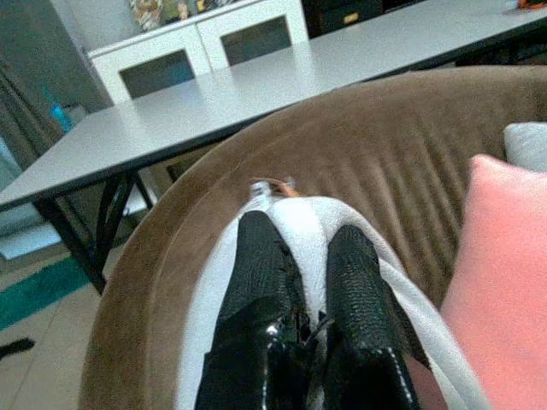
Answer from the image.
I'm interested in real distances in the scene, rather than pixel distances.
The direct distance between point (385, 114) and point (41, 124) works out to 1380 millimeters.
Point (385, 114) is at a depth of 520 millimeters.
Looking through the camera, point (282, 16) is about 1137 millimeters away.
Measured from the camera, point (41, 124) is 1352 millimeters away.
